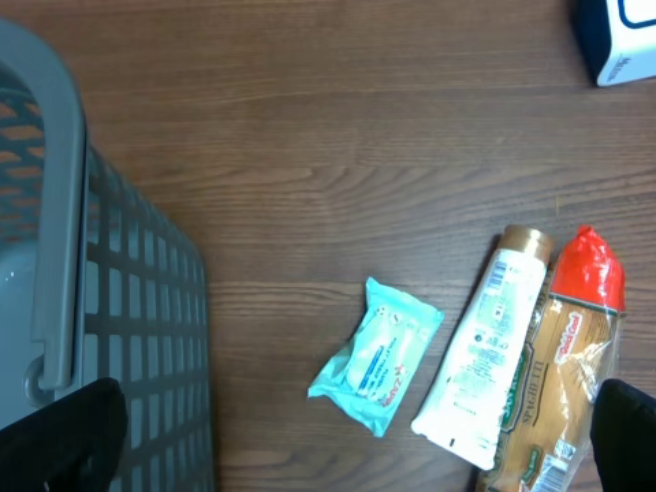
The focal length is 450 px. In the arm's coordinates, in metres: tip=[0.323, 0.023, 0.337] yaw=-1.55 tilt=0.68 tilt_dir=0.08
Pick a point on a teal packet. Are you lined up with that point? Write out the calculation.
Teal packet: at (364, 377)
Spot straight below the gripper: (365, 362)
Gap right in the image ≈ -0.001 m
Gap up in the image ≈ -0.013 m
Image right, in the arm's axes = (cos(yaw), sin(yaw)) = (cos(-1.55), sin(-1.55)) = (0.021, -1.000)
Image up, in the arm's axes = (-sin(yaw), cos(yaw)) = (1.000, 0.021)
Move = gap right × image right + gap up × image up = -0.001 × (0.021, -1.000) + (-0.013) × (1.000, 0.021) = (-0.013, 0.001) m
New position = tip + move = (0.323, 0.023) + (-0.013, 0.001) = (0.310, 0.024) m
Distance to move = √((-0.013)² + 0.001²) = 0.013 m
Lined up (within 0.02 m)? 0.013 < 0.02, so yes
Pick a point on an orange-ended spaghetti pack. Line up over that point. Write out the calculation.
Orange-ended spaghetti pack: at (570, 349)
Spot straight below the gripper: (365, 362)
Gap right in the image ≈ 0.174 m
Gap up in the image ≈ 0.013 m
Image right, in the arm's axes = (cos(yaw), sin(yaw)) = (cos(-1.55), sin(-1.55)) = (0.021, -1.000)
Image up, in the arm's axes = (-sin(yaw), cos(yaw)) = (1.000, 0.021)
Move = gap right × image right + gap up × image up = 0.174 × (0.021, -1.000) + 0.013 × (1.000, 0.021) = (0.017, -0.174) m
New position = tip + move = (0.323, 0.023) + (0.017, -0.174) = (0.340, -0.151) m
Distance to move = √(0.017² + (-0.174)²) = 0.175 m
Lined up already (within 0.02 m)? 0.175 ≥ 0.02, so no
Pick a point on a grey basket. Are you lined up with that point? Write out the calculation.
Grey basket: at (59, 301)
Spot straight below the gripper: (365, 362)
Gap right in the image ≈ -0.114 m
Gap up in the image ≈ 0.027 m
Image right, in the arm's axes = (cos(yaw), sin(yaw)) = (cos(-1.55), sin(-1.55)) = (0.021, -1.000)
Image up, in the arm's axes = (-sin(yaw), cos(yaw)) = (1.000, 0.021)
Move = gap right × image right + gap up × image up = -0.114 × (0.021, -1.000) + 0.027 × (1.000, 0.021) = (0.025, 0.115) m
New position = tip + move = (0.323, 0.023) + (0.025, 0.115) = (0.348, 0.138) m
Distance to move = √(0.025² + 0.115²) = 0.118 m
Lined up (within 0.02 m)? 0.118 ≥ 0.02, so no
